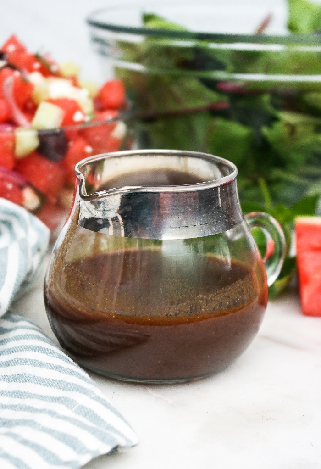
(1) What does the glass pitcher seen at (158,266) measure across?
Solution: 9.2cm.
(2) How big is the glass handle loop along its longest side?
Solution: 3.0cm.
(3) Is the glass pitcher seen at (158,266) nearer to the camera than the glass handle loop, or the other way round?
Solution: The glass pitcher.
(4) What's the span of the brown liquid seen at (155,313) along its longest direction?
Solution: 8.4cm.
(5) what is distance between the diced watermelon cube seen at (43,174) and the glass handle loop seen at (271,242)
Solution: 12.9cm.
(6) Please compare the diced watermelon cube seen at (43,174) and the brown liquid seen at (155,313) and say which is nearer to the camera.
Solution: The brown liquid.
